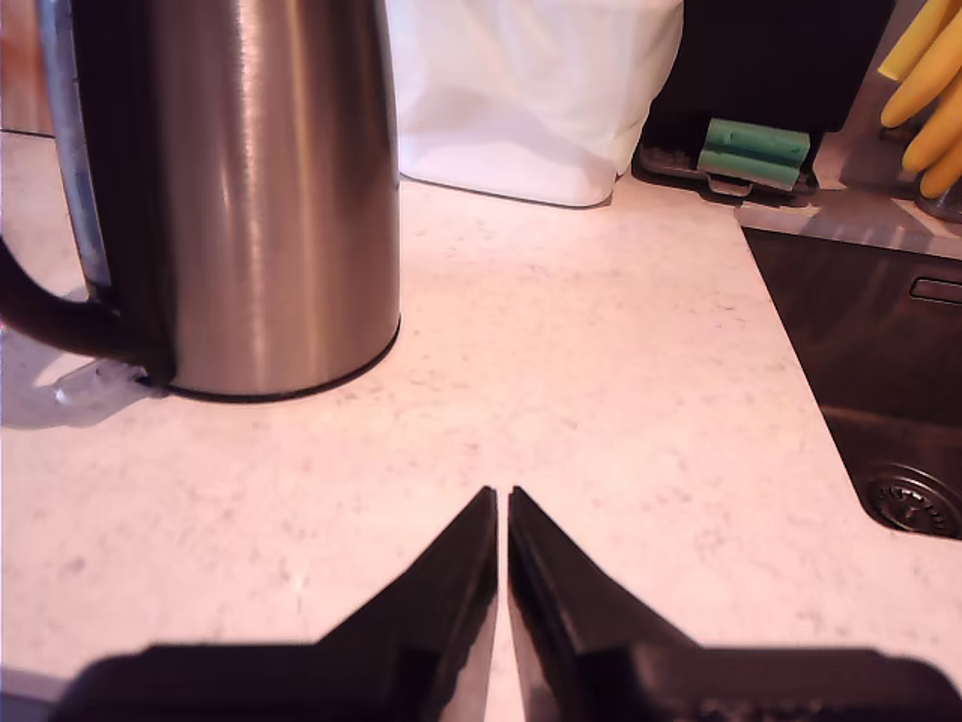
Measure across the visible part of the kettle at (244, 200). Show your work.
Physical size ≈ 14.6 cm
Opposite edges: (66, 200), (399, 200)
Size in pixels = 399 − 66 = 333 px
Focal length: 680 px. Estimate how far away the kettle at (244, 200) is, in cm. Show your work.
Depth = focal length × physical size ÷ size in pixels = 680 × 14.6 ÷ 333 = 29.8 cm
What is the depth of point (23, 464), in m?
0.292
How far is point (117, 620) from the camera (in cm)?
24.0
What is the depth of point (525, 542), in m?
0.105
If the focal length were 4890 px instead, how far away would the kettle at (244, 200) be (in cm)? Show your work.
Depth = focal length × physical size ÷ size in pixels = 4890 × 14.6 ÷ 333 = 214.4 cm
